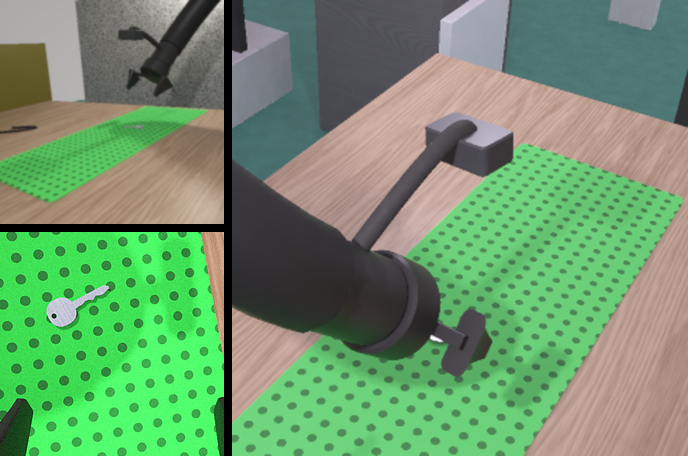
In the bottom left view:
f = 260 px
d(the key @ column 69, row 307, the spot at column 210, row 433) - 6.1 inches
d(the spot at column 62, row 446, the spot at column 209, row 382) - 5.1 inches
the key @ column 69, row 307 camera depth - 8.1 inches
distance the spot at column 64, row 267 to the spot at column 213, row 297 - 4.9 inches
